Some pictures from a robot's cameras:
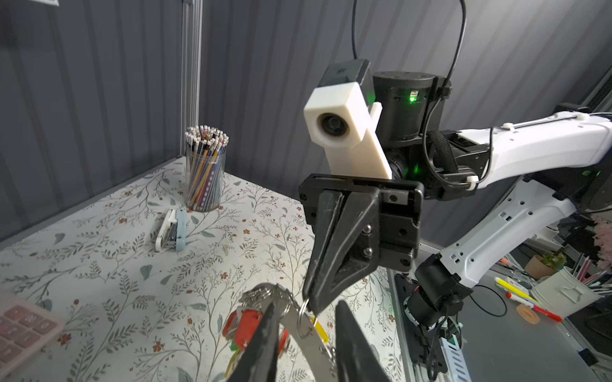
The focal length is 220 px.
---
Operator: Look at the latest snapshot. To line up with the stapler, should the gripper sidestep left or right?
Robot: Left
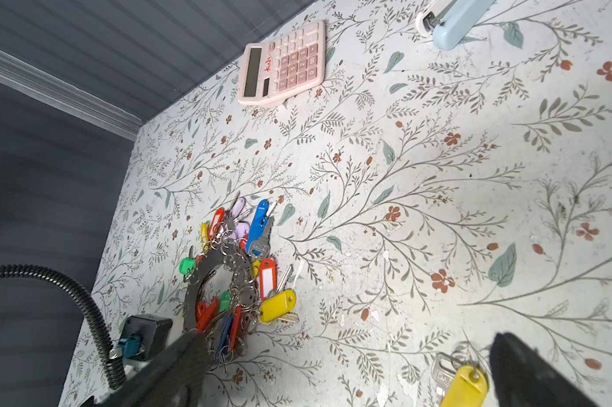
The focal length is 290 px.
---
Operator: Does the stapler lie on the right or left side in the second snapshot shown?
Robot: Right
